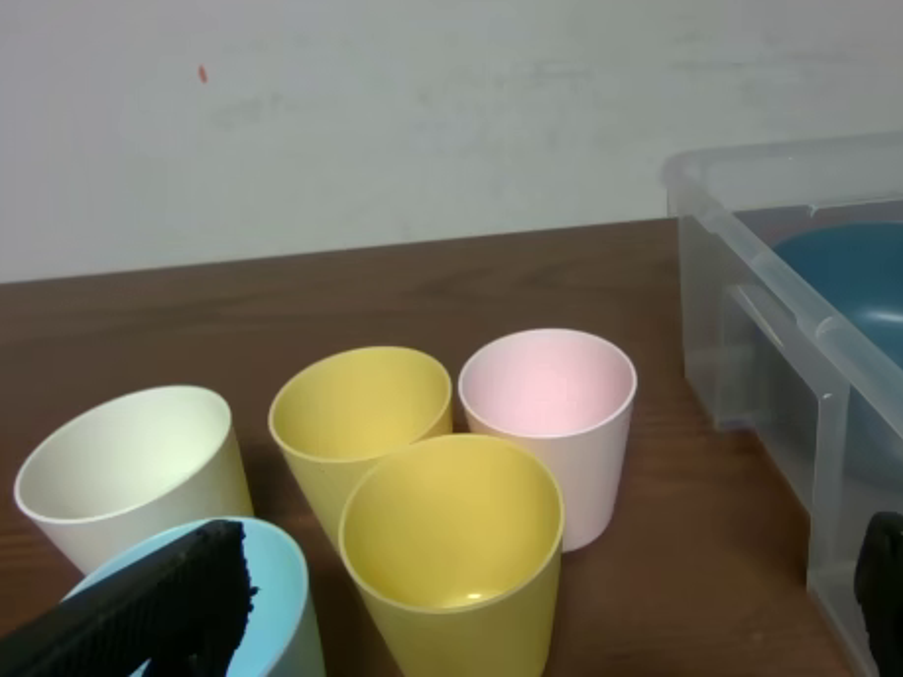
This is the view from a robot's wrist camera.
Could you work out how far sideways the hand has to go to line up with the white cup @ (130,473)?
The left-right offset of the white cup @ (130,473) with respect to the end effector is 0.182 meters to the left.

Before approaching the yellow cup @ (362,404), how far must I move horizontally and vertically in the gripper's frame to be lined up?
In the gripper's own frame, pointing the fingers straight at the yellow cup @ (362,404) calls for a shift of 0.086 meters to the left and 0.101 meters down.

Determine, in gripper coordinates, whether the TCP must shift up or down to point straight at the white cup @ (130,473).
To aim directly at the white cup @ (130,473), the end effector must shift, in its own frame, down.

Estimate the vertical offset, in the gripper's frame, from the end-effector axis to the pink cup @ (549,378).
For the arm to point straight at the pink cup @ (549,378), its up/down shift in the gripper frame is 0.090 meters down.

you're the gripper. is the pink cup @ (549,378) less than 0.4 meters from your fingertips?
Yes

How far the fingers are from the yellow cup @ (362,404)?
Distance from the fingertips to the yellow cup @ (362,404): 0.235 meters.

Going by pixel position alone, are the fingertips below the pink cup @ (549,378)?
Yes.

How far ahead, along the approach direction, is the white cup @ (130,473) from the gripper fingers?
Counting only the direction the gripper points, the white cup @ (130,473) is ahead of the jaw tips by 0.153 meters.

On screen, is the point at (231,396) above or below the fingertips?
The point at (231,396) appears above the fingertips in the photo.

